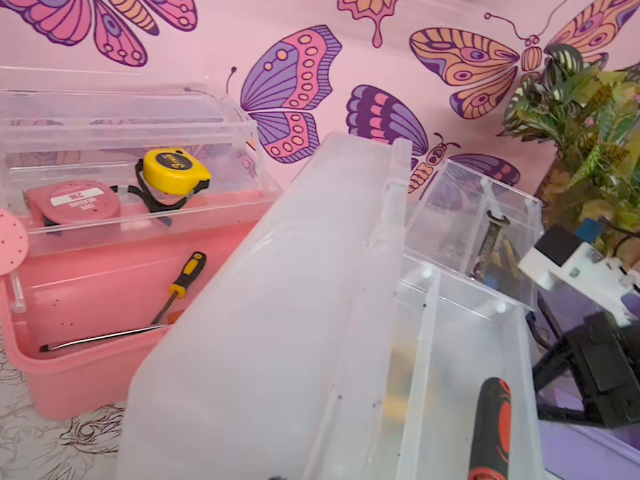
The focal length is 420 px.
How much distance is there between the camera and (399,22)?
0.564 metres

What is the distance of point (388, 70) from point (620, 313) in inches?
16.50

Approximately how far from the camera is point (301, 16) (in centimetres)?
53.1

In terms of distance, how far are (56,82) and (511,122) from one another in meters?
0.539

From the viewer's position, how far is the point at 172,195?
401mm

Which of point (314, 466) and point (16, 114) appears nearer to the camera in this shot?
point (314, 466)

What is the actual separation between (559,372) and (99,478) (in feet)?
1.082

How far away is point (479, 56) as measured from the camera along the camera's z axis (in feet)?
2.022

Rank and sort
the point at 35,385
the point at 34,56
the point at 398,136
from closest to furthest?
1. the point at 35,385
2. the point at 34,56
3. the point at 398,136

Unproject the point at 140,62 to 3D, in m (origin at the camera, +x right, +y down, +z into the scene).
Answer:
(-0.213, -0.194, 0.514)

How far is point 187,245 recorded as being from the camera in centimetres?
45.7

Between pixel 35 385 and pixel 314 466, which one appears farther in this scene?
pixel 35 385

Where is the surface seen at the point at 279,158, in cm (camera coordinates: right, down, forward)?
(-6.0, -10.9, 62.2)

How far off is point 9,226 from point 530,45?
66.4 cm

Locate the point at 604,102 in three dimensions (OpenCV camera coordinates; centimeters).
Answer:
(32.8, -14.7, 49.5)

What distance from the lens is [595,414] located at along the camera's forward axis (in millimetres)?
280

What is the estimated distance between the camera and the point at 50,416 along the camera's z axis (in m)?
0.298

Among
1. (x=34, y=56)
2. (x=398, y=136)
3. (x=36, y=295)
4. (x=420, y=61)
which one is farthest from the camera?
(x=398, y=136)

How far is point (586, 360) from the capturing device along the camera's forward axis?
0.278 metres

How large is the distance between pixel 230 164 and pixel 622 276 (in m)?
0.367

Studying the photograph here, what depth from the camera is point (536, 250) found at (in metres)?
0.337

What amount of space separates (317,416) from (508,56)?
0.645 meters

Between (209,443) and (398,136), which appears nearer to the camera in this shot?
(209,443)
